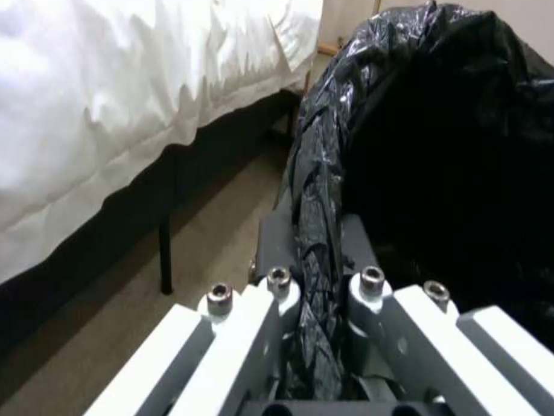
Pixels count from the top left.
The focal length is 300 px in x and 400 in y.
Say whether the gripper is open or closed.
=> Mostly closed, pinching black plastic
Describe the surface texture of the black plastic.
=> Shiny and crinkled
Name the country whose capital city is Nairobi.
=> Nairobi is the capital of Kenya.
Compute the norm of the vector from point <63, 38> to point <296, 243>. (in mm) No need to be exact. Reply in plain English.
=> That's roughly 306 mm.
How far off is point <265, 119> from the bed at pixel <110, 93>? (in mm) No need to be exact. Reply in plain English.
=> Somewhere around 709 mm.
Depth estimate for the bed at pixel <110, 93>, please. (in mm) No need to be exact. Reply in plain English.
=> 334 mm or so.
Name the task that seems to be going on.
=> Handling a trash bag
